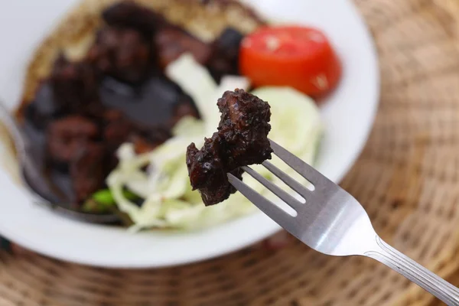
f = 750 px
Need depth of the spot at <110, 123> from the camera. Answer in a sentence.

The camera sees the spot at <110, 123> at a depth of 389 mm.

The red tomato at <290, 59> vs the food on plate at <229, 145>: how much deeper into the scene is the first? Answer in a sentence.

Seen from the camera, the red tomato at <290, 59> lies further off than the food on plate at <229, 145> by about 145 mm.

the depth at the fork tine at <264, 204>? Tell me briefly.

The depth of the fork tine at <264, 204> is 251 mm.

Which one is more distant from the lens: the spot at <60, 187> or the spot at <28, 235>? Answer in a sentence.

Of the pair the spot at <60, 187> and the spot at <28, 235>, the one farther out is the spot at <60, 187>.

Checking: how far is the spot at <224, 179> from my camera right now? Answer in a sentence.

In camera coordinates, the spot at <224, 179> has a depth of 245 mm.

